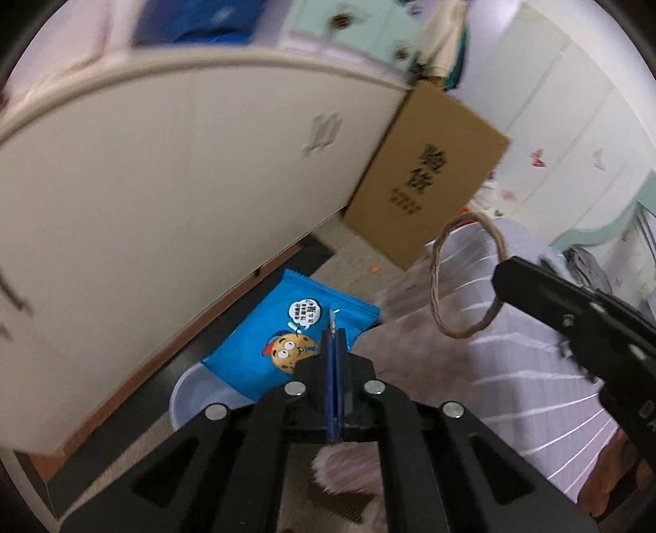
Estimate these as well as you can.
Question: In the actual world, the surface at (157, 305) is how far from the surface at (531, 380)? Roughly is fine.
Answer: 0.68 m.

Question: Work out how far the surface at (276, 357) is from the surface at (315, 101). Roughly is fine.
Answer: 0.55 m.

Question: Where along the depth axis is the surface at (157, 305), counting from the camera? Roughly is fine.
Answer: 0.49 m.

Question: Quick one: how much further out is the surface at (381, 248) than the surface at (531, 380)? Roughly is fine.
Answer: 1.14 m.

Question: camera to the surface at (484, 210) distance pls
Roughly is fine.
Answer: 1.28 m.

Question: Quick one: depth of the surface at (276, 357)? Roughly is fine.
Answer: 0.13 m.

